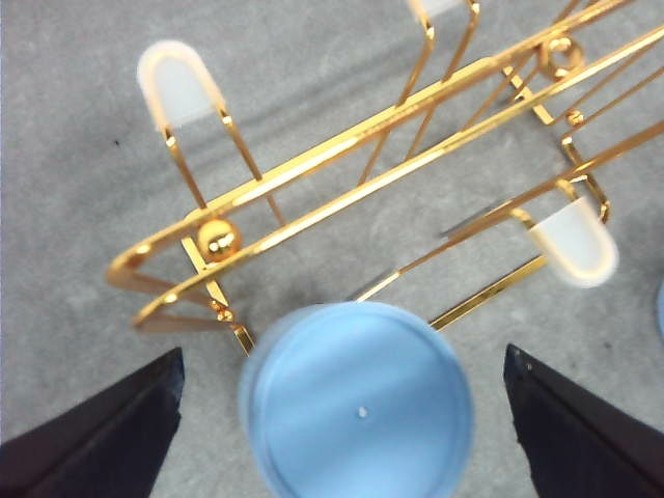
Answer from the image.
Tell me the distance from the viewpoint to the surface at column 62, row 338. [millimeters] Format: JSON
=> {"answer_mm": 262}
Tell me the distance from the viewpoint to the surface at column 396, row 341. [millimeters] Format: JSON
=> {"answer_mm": 154}
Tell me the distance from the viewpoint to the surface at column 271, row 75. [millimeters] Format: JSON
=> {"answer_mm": 303}
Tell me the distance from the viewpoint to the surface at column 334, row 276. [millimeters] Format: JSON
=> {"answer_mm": 280}
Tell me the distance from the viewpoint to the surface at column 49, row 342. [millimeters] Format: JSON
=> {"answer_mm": 261}
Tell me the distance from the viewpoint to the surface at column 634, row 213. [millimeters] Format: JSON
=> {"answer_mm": 303}
